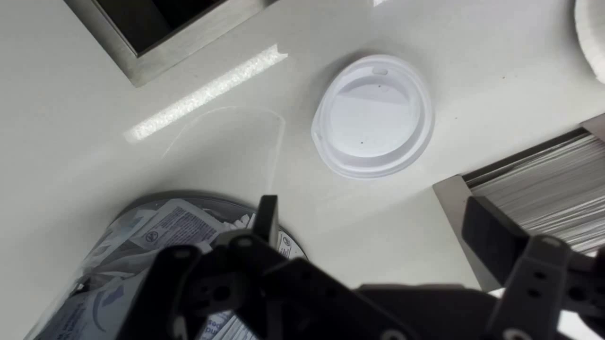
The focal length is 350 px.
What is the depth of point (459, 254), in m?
0.338
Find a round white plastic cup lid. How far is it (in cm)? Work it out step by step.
Position in the image: (373, 118)
Edge pixels: (313, 143), (428, 94)
Size in pixels = sqrt((428 - 313)^2 + (143 - 94)^2) = 125 px
Physical size ≈ 9.3 cm
Depth = focal length * physical size / size in pixels = 350 * 9.3 / 125 = 26.0 cm
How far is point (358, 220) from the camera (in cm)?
32.0
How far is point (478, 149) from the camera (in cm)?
27.7
